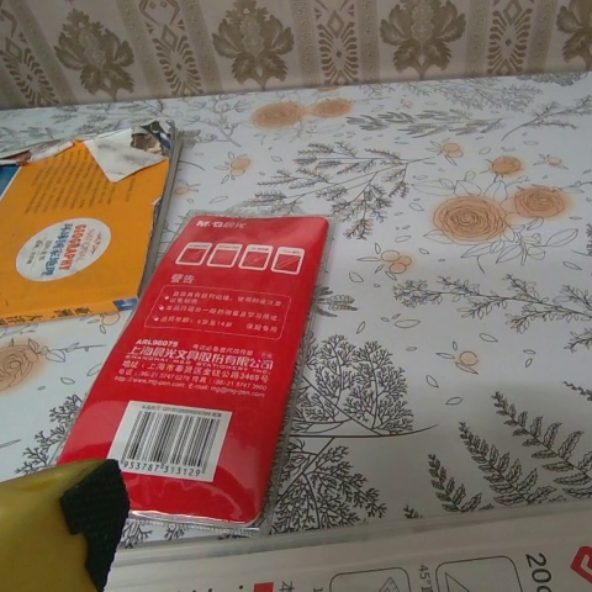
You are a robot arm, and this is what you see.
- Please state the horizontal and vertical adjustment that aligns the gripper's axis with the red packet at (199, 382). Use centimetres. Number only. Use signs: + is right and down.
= (-6.3, 4.2)
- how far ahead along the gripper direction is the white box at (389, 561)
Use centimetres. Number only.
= 3.4
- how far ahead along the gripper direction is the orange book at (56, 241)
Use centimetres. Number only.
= 18.6
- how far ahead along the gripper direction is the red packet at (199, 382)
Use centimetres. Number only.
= 9.1
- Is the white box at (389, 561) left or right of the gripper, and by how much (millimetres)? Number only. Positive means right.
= 10
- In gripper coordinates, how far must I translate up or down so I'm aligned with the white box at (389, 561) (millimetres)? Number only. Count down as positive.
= 72
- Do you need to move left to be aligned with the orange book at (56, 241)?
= Yes
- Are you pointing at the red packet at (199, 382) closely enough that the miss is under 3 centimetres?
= No
